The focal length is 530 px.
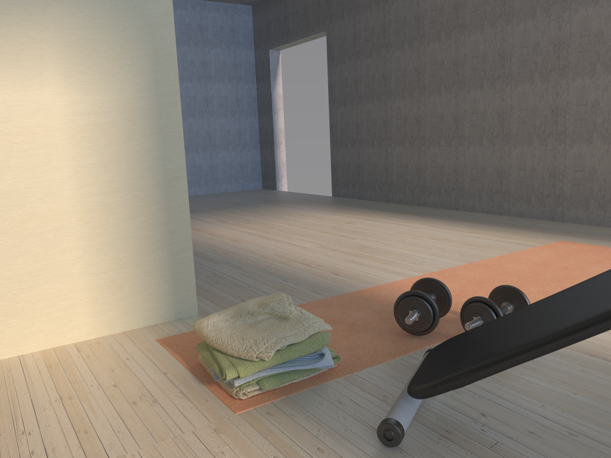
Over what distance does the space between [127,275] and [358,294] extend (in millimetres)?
1068

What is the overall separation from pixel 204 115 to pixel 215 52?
3.08 ft

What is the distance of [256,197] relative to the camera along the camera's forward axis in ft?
23.6

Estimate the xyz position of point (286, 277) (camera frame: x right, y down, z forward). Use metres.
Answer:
(-0.11, 0.27, 2.96)

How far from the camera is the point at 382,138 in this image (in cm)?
592

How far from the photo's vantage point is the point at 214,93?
7.82 meters

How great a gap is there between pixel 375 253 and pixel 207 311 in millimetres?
1398

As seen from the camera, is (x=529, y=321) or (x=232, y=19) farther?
(x=232, y=19)

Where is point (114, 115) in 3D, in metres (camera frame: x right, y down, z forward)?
(-0.75, -0.45, 2.08)

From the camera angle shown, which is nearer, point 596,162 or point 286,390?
point 286,390

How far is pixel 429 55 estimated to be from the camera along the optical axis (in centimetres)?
520

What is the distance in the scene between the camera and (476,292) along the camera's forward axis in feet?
8.23

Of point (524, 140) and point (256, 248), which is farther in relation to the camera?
point (524, 140)

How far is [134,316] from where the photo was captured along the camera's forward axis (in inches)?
87.3

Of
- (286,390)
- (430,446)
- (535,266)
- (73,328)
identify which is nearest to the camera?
(430,446)

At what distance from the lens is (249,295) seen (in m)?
2.63

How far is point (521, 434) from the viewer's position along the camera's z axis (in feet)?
4.37

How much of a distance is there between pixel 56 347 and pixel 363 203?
439 centimetres

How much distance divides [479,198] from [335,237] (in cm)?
166

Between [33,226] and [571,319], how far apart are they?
1801 millimetres

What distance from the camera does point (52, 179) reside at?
199cm

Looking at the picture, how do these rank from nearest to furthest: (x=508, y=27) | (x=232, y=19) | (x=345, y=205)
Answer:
1. (x=508, y=27)
2. (x=345, y=205)
3. (x=232, y=19)

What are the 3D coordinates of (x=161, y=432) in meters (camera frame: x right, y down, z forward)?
(-0.38, 0.54, 1.41)
